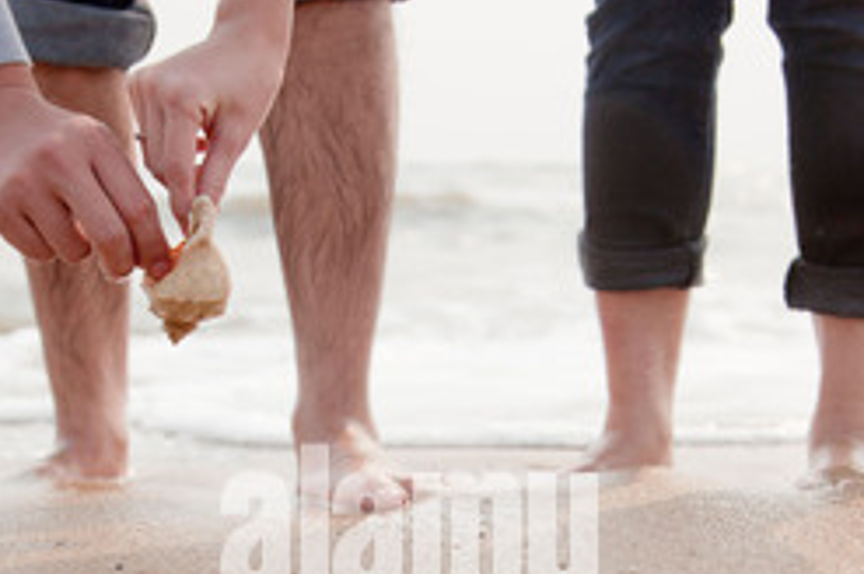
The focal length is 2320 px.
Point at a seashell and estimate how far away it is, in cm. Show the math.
Position in the image: (194, 278)
Opposite edges: (176, 344), (211, 201)
Span in the image = sqrt((211 - 176)**2 + (344 - 201)**2) = 147 px
Physical span ~ 13.3 cm
Depth = focal length * physical span / span in the image = 2320 * 13.3 / 147 = 209.9 cm
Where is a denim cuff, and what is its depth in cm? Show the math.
Position in the image: (82, 33)
Opposite edges: (15, 19), (152, 43)
Span in the image = sqrt((152 - 15)**2 + (43 - 19)**2) = 139 px
Physical span ~ 15.0 cm
Depth = focal length * physical span / span in the image = 2320 * 15.0 / 139 = 250.4 cm
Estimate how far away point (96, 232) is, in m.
1.99
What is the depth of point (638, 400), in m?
2.55
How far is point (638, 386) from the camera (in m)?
2.56
